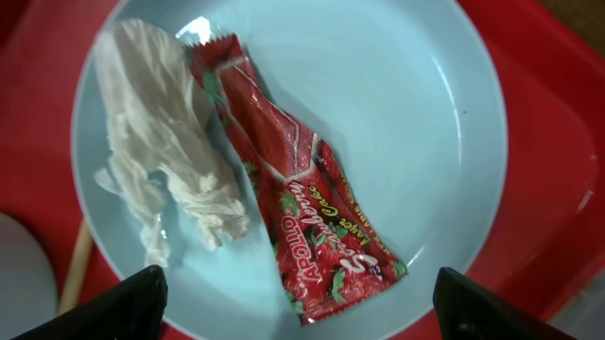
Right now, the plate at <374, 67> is 9.6 cm from the gripper tips.
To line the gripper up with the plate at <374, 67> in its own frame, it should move 3.3 cm to the right and 5.6 cm up.
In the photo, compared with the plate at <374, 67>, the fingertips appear lower.
